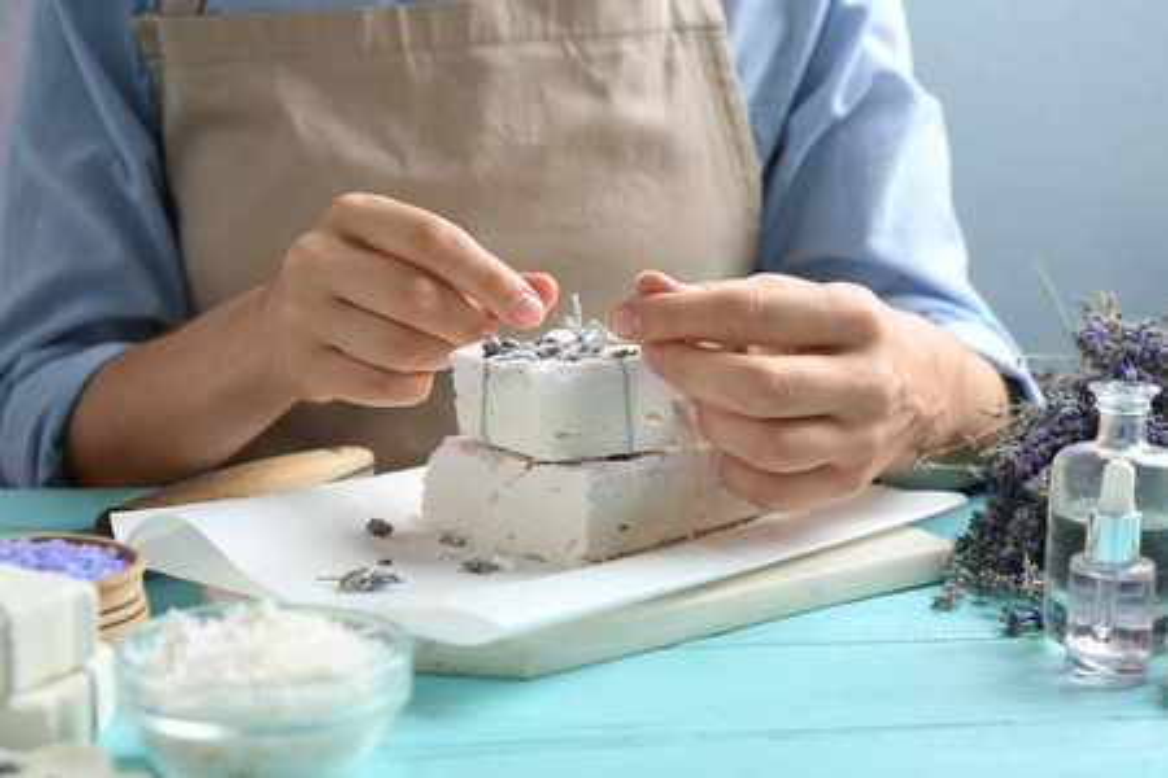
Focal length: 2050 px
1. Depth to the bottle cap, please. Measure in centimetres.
Around 80.4 cm.
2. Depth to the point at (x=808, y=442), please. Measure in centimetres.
Around 93.9 cm.
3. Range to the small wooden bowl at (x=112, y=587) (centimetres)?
Around 78.2 cm.
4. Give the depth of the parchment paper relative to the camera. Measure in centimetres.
Around 90.5 cm.
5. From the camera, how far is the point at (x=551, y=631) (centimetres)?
Around 81.9 cm.
